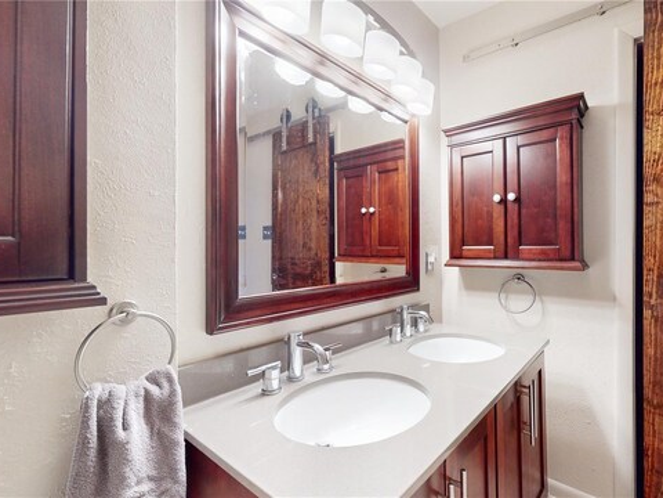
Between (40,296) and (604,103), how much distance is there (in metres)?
2.00

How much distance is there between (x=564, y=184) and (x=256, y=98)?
128 centimetres

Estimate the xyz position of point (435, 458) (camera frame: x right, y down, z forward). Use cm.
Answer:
(20, 40, 64)

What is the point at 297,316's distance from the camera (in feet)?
3.83

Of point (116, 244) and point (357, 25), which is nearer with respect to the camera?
point (116, 244)

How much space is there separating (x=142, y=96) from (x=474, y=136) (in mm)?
1429

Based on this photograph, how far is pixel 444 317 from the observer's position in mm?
1935

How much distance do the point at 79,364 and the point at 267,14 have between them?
101 cm

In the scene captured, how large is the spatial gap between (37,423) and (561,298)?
1853mm

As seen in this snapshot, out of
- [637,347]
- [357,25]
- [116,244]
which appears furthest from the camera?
[637,347]

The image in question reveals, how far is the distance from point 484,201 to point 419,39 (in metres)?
0.96

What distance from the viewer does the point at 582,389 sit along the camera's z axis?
1.50 metres

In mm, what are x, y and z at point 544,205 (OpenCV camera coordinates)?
(950, -193, 1451)

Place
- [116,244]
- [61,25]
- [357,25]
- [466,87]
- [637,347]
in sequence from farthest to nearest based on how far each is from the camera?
[466,87], [637,347], [357,25], [116,244], [61,25]

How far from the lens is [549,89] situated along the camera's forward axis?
1579 mm

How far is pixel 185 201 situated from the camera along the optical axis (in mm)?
923

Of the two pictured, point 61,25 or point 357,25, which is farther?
point 357,25

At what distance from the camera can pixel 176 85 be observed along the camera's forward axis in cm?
86

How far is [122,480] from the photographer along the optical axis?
63cm

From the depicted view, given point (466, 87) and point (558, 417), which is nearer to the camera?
point (558, 417)

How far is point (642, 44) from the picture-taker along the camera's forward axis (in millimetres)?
1370

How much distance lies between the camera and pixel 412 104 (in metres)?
1.57

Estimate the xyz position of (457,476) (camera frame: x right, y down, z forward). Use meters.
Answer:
(0.28, 0.50, 0.74)
